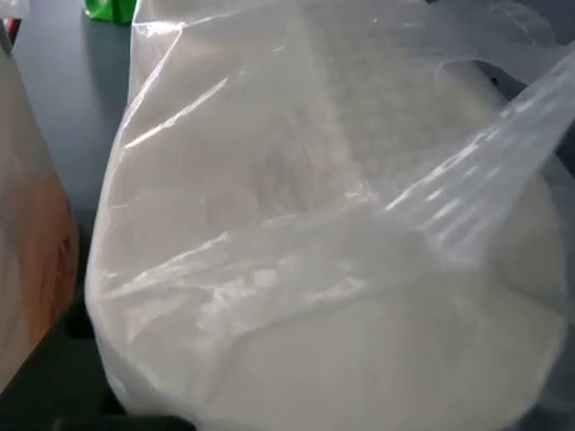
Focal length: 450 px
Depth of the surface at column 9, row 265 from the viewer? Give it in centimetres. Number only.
14.5
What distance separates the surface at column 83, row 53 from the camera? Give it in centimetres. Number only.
38.8
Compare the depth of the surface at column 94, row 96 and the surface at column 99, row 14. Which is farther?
surface at column 99, row 14
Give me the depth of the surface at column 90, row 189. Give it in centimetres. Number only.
28.2
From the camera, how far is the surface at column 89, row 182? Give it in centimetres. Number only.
28.6
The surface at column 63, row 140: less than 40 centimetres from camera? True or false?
true
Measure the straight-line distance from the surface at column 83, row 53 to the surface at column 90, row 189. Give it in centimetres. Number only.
17.2
